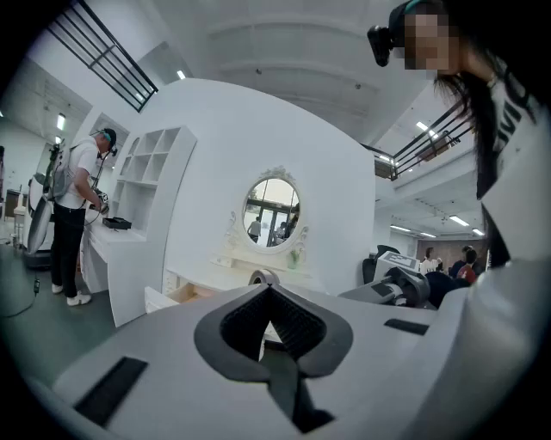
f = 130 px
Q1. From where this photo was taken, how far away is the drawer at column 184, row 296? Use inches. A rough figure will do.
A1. around 21 in

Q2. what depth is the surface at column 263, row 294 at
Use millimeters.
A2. around 94 mm

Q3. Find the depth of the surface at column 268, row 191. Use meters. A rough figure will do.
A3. around 1.03 m

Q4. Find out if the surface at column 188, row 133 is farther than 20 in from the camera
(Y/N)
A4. Y

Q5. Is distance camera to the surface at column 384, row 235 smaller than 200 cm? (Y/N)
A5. N

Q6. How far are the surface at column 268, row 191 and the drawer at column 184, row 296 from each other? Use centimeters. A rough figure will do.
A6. around 90 cm

